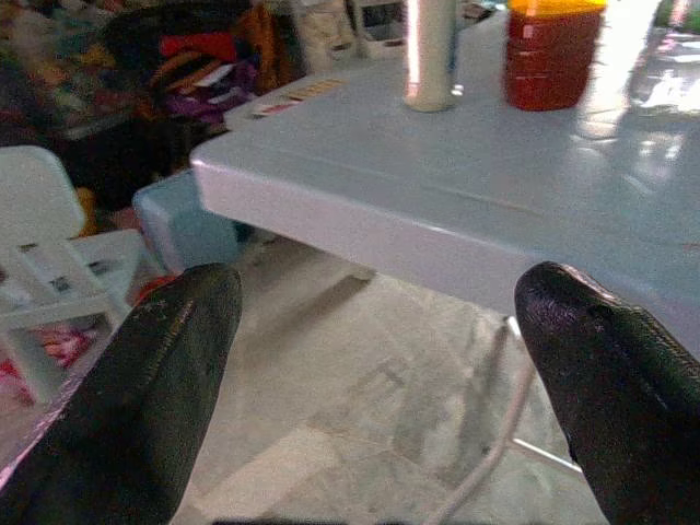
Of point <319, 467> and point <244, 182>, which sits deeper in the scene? Point <319, 467>
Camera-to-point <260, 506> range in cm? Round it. 88 cm
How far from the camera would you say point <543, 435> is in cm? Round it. 92 cm
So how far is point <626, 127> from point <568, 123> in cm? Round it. 4 cm
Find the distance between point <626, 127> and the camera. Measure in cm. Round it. 30 cm
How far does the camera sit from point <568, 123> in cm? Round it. 32 cm
